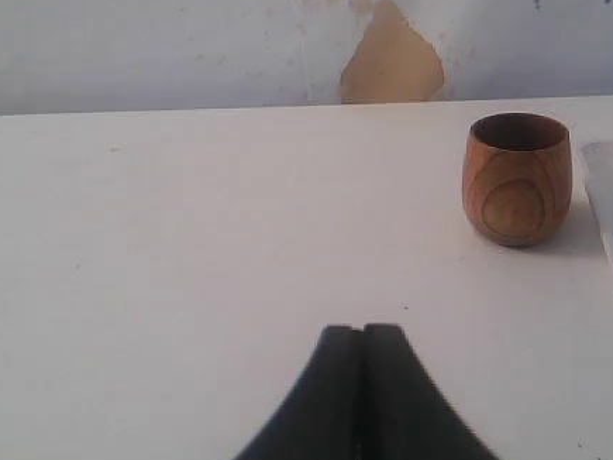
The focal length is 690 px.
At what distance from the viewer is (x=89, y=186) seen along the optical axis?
0.526m

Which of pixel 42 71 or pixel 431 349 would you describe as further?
pixel 42 71

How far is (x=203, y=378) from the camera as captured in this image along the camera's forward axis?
33.6cm

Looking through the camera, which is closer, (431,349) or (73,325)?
(431,349)

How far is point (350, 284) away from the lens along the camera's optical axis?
0.390 m

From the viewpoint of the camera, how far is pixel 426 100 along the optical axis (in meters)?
0.635

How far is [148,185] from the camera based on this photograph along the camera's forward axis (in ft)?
1.701

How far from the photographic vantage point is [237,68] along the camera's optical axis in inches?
25.17

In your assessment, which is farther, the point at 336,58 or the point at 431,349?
the point at 336,58

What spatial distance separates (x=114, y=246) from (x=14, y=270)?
5.7 centimetres

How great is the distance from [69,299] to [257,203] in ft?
0.451

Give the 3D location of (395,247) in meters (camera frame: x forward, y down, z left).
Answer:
(0.419, 0.011, -0.054)

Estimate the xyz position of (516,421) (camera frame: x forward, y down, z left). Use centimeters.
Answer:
(29.5, 8.0, -8.8)

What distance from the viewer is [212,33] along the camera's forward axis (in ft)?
2.048

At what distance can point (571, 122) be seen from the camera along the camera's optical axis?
559 mm

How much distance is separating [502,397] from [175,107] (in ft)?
1.508

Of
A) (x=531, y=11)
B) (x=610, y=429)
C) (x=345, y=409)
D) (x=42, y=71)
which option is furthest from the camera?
(x=42, y=71)

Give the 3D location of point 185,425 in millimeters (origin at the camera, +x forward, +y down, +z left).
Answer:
(312, 84, 52)

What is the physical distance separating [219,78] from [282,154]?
0.142m

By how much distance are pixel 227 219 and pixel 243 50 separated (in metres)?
0.227

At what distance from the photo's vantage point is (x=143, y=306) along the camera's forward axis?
0.390 m

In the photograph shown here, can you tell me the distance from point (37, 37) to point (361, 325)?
1.488ft

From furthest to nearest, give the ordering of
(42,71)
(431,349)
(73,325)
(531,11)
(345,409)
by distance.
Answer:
(42,71) > (531,11) > (73,325) > (431,349) > (345,409)
